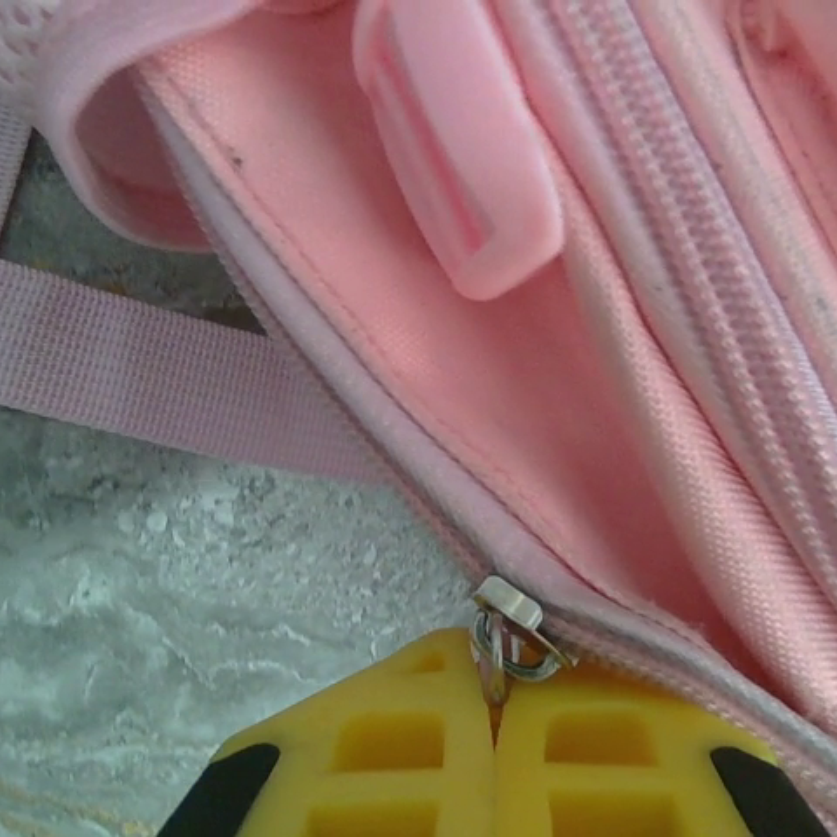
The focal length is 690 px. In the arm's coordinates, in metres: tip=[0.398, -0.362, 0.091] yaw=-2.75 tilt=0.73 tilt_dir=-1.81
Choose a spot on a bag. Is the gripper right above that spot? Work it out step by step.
Bag: pixel (614, 349)
Spot straight below the gripper: (349, 608)
Offset right in the image ≈ 0.004 m
Offset up in the image ≈ 0.042 m
Image right, in the arm's axes = (cos(yaw), sin(yaw)) = (cos(-2.75), sin(-2.75)) = (-0.924, -0.382)
Image up, in the arm's axes = (-sin(yaw), cos(yaw)) = (0.382, -0.924)
Move = offset right * image right + offset up * image up = 0.004 * (-0.924, -0.382) + 0.042 * (0.382, -0.924) = (0.012, -0.040) m
New position = tip + move = (0.398, -0.362) + (0.012, -0.040) = (0.410, -0.402) m
Length of the move = sqrt(0.012^2 + (-0.040)^2) = 0.042 m
Lined up (within 0.02 m)? 0.042 >= 0.02, so no
